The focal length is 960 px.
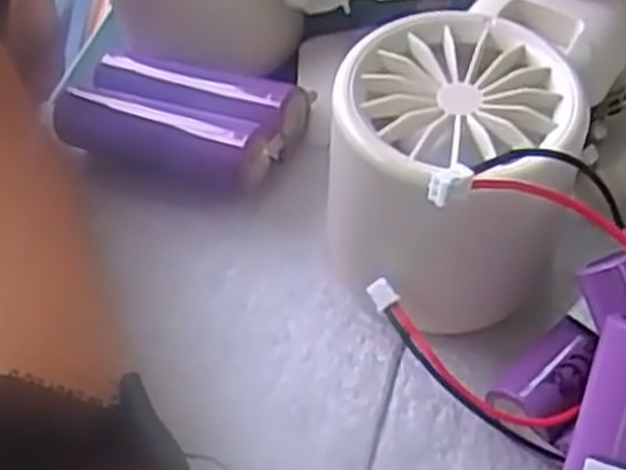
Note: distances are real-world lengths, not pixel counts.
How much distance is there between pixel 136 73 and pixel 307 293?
0.092 meters

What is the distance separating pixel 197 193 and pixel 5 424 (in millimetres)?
126

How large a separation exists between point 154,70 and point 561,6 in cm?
11.7

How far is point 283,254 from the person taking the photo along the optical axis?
250 millimetres

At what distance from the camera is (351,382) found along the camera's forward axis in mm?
221

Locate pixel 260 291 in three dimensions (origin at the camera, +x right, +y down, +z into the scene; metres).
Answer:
(-0.013, 0.014, 0.243)

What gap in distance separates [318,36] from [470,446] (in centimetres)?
13.7

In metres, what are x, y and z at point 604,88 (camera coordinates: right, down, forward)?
(0.073, -0.037, 0.238)

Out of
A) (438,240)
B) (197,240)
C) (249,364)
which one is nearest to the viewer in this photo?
(438,240)

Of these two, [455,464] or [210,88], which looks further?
[210,88]

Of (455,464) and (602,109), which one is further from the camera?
(602,109)

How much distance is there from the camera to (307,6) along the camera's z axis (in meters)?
0.271

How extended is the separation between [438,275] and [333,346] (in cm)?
3.4

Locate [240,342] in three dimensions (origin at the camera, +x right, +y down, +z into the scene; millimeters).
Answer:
(-18, 26, 232)

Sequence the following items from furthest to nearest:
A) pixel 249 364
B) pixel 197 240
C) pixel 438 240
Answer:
pixel 197 240 → pixel 249 364 → pixel 438 240

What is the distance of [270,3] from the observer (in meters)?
0.286

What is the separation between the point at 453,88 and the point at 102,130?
0.114 meters

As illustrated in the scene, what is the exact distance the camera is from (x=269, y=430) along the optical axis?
0.215 m

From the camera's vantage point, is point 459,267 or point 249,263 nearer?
point 459,267

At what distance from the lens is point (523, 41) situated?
21.4 cm

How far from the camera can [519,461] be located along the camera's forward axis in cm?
20.9

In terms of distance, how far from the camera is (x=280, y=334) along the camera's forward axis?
23.3cm

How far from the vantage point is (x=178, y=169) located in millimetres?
266
